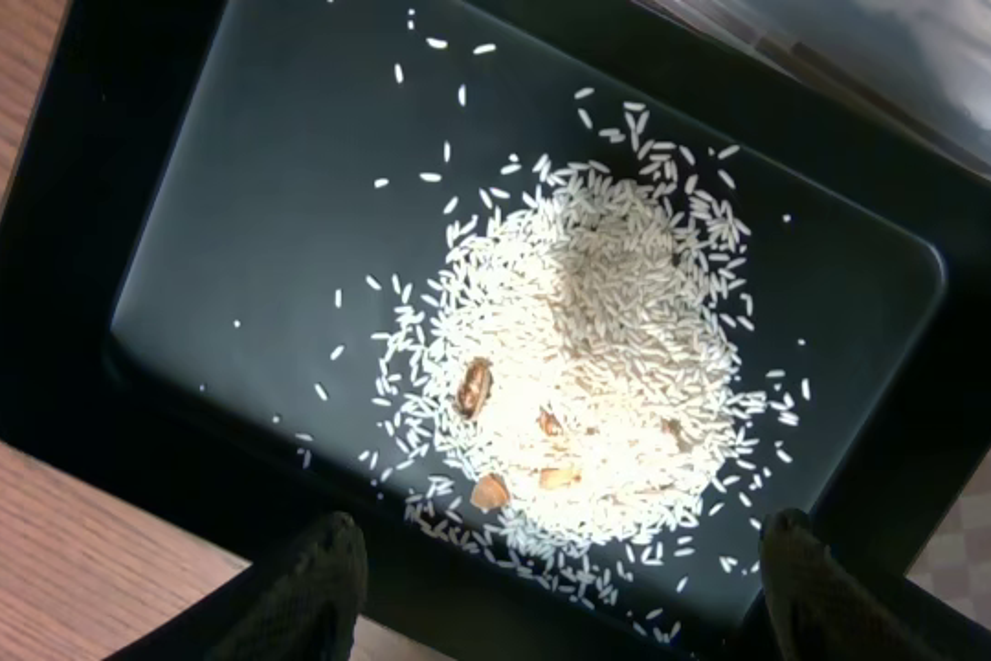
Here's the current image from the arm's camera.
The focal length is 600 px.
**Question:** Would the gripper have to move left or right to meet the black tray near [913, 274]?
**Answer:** right

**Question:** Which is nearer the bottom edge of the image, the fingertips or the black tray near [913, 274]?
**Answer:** the fingertips

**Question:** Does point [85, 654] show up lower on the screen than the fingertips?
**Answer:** yes

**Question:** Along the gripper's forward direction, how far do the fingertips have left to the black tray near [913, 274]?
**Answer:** approximately 11.1 cm

